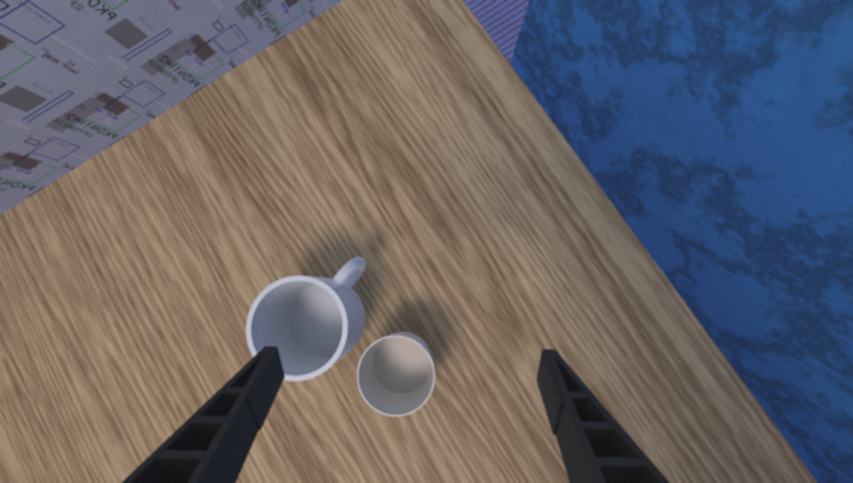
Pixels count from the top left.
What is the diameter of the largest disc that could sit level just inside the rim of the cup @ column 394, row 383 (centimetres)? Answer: 6.4cm.
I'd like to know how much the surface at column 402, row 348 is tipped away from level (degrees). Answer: 0°.
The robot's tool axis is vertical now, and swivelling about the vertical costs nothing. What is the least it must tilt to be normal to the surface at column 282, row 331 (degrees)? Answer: 89°.
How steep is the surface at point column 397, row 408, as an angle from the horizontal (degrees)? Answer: 86°.
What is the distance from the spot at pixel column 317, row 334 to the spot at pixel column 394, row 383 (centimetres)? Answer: 9.2cm.
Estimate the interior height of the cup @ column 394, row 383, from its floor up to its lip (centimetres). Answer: 4.9cm.
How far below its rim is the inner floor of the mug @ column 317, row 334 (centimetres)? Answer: 7.1cm.
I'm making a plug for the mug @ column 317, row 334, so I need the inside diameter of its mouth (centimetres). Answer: 7.7cm.
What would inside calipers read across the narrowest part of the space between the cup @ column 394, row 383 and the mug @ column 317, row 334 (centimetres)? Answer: 1.4cm.
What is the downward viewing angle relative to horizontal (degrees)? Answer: 83°.
